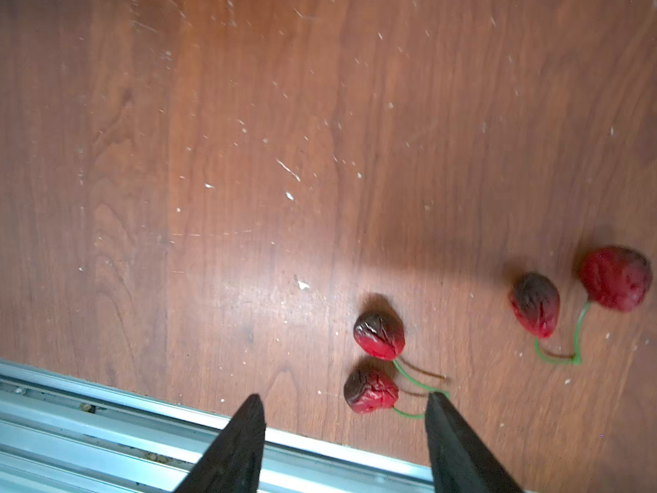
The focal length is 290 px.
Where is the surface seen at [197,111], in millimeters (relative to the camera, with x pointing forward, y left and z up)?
(197, 86, 83)

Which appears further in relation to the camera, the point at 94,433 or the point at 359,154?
the point at 94,433

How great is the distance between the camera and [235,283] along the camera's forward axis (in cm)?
21.0

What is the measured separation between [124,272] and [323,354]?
0.160 meters

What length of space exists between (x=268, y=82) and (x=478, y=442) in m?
0.197

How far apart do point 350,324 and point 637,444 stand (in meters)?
0.192

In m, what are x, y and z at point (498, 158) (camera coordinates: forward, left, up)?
(0.163, -0.100, 0.048)

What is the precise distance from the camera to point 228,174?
0.654ft

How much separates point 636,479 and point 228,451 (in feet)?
0.847

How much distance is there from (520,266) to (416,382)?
0.318ft

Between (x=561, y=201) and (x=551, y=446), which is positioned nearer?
(x=561, y=201)

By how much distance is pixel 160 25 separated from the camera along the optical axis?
19.4cm

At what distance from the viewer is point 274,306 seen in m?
0.206

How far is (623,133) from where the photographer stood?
0.148m

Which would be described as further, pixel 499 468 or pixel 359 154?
pixel 359 154

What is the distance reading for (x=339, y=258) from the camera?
0.192 meters

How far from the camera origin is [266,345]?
0.212m

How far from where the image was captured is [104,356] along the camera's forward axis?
0.244 meters

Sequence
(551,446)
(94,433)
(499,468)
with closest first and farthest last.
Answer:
(499,468) < (551,446) < (94,433)

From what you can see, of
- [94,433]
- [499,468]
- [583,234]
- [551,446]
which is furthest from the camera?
[94,433]

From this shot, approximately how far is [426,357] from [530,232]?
0.321 feet

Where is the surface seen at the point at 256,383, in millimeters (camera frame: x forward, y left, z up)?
(218, 52, -95)

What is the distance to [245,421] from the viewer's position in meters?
0.081
